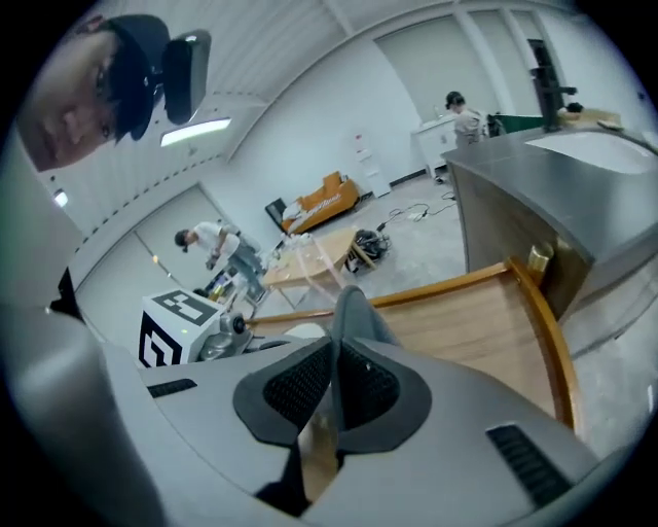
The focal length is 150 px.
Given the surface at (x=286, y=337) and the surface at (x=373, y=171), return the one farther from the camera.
the surface at (x=373, y=171)
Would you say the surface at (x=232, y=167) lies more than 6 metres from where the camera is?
no
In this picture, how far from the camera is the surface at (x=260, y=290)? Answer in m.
2.30 metres
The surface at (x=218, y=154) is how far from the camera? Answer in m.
2.75 metres
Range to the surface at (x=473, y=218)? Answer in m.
0.33 metres
